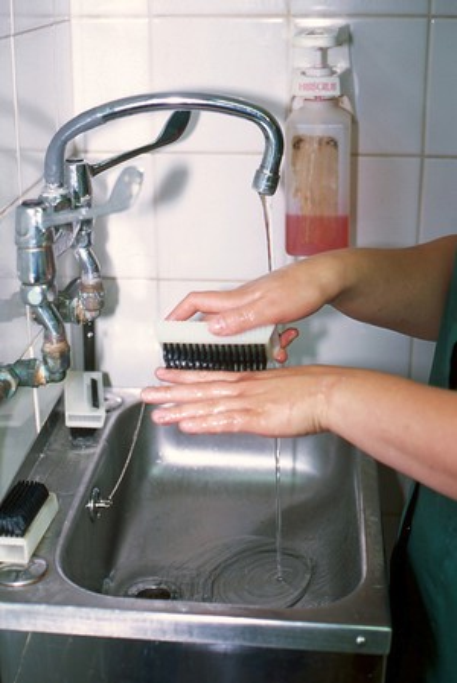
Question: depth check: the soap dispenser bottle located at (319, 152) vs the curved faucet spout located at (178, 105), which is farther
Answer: soap dispenser bottle

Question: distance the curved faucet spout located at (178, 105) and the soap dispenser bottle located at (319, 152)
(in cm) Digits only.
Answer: 25.8

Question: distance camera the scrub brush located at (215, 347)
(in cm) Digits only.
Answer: 144.4

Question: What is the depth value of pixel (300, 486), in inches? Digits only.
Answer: 68.6

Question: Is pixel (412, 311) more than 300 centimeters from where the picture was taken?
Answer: No

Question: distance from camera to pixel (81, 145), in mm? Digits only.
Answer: 1711

